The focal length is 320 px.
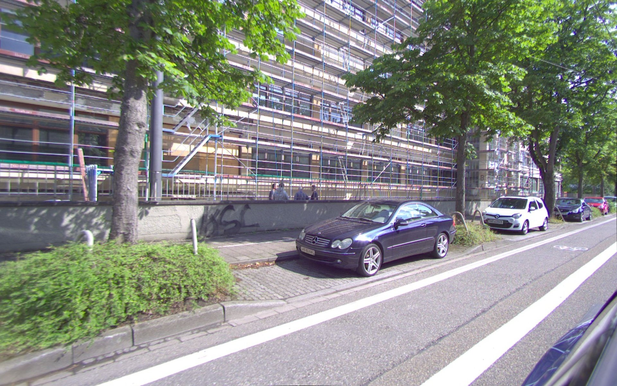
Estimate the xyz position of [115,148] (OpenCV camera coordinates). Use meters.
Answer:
(-9.16, -1.93, 15.50)

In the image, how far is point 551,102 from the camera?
15.9 meters

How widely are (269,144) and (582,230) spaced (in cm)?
1585

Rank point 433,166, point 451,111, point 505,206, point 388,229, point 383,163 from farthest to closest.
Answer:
point 433,166 > point 383,163 > point 505,206 > point 451,111 > point 388,229

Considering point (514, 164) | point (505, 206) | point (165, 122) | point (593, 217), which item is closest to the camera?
point (505, 206)

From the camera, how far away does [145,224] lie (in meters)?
7.87

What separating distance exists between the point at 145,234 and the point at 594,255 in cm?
1105

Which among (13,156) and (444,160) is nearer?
(13,156)

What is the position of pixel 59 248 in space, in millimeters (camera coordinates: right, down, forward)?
(-2858, 662, 3722)

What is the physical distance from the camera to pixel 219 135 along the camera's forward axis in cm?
1715

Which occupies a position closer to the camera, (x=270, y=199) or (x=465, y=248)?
(x=465, y=248)

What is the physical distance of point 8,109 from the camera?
44.3 ft

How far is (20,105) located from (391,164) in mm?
26248

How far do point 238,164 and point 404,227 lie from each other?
14410 millimetres

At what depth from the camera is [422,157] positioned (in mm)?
33293

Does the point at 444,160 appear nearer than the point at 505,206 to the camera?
No

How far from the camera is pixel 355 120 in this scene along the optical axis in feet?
32.7

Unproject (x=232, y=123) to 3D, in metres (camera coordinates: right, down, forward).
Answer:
(-4.34, -3.82, 19.31)

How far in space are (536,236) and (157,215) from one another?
12.9 m

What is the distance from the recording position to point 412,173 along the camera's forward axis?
31110 millimetres

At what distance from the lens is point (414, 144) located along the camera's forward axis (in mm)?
32180

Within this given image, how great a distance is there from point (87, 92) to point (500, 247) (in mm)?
10268

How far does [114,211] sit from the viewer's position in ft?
24.4
